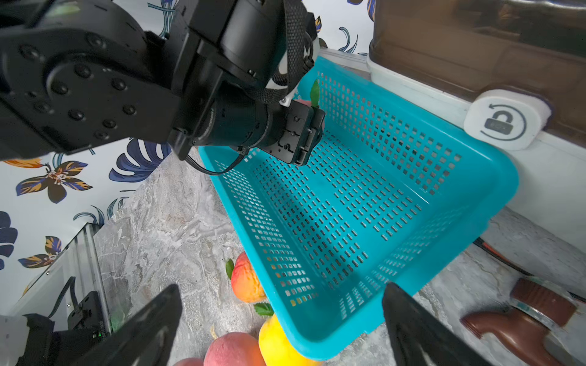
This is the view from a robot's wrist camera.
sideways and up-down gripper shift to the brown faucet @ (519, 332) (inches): 8.9 right / 4.9 down
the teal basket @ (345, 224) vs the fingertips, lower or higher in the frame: higher
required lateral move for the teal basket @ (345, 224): right
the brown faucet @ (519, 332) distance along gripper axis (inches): 2.2
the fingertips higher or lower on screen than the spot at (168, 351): higher
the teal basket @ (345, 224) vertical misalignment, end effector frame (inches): 4.5 down
